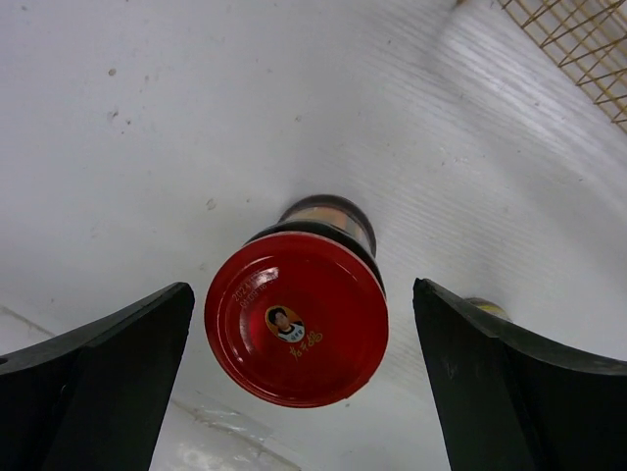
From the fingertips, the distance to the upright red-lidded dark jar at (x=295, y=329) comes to 1.9 centimeters.
